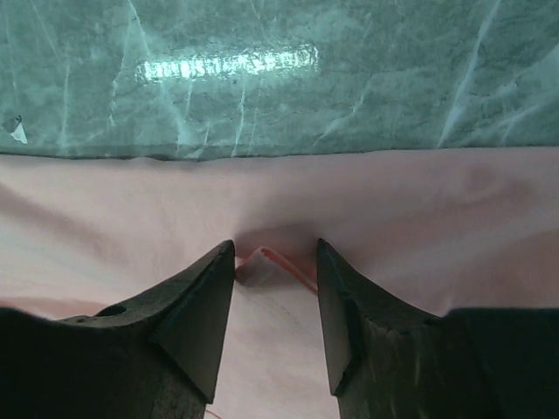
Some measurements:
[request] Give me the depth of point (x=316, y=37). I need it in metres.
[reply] 0.123
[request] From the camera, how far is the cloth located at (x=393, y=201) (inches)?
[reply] 5.4
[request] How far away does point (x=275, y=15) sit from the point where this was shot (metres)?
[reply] 0.124
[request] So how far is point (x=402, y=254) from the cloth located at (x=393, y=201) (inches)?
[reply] 1.0
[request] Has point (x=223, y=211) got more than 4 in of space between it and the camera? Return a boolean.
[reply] True
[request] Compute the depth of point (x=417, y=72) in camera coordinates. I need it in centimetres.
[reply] 11.9
